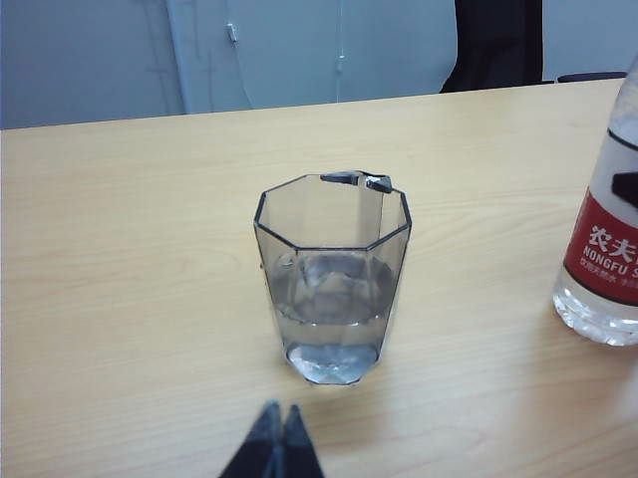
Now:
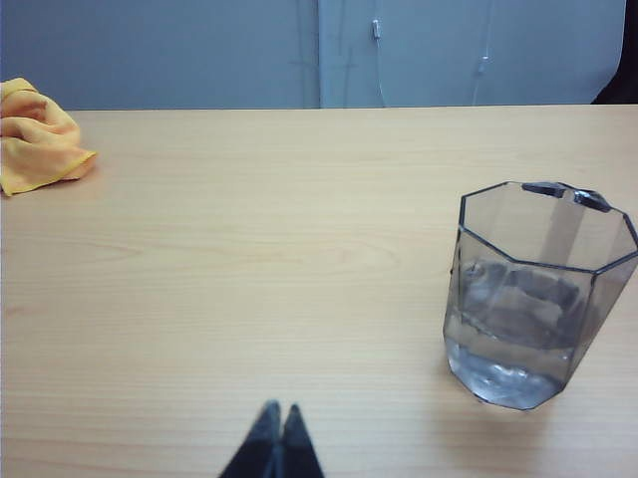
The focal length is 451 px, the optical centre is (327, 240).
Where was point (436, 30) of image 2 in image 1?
[291, 31]
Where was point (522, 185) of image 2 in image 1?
[321, 176]
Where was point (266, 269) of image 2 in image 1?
[98, 291]
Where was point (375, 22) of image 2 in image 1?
[230, 25]
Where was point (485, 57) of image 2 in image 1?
[342, 56]
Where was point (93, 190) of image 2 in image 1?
out of view
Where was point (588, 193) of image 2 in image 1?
[379, 178]
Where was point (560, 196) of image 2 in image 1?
[356, 183]
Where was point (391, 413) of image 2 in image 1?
[225, 415]
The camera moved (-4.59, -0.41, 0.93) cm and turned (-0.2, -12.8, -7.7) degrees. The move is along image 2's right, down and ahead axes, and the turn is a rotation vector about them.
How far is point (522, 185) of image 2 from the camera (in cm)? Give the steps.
Match in image 1: (321, 176)
Lens distortion: small
Without the rotation = (321, 176) rotated by (0.2, 12.8, 7.7) degrees = (432, 179)
Disparity in x = 432 - 522 = -90 px
Pixels from centre = 432 - 327 = 105 px
Depth = (focal length * move right - pixels from centre * move ahead) / disparity = (451 * (-4.59) - 105 * 0.93) / (-90) = (-2070.09 - 97.65) / (-90) = -2167.74 / (-90) = 24.1 cm
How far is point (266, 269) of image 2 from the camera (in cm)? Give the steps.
Match in image 1: (98, 291)
Lens distortion: small
Without the rotation = (98, 291) rotated by (0.2, 12.8, 7.7) degrees = (209, 263)
Disparity in x = 209 - 266 = -57 px
Pixels from centre = 209 - 327 = -118 px
Depth = (focal length * move right - pixels from centre * move ahead) / disparity = (451 * (-4.59) - (-118) * 0.93) / (-57) = (-2070.09 - (-109.74)) / (-57) = -1960.35 / (-57) = 34.4 cm
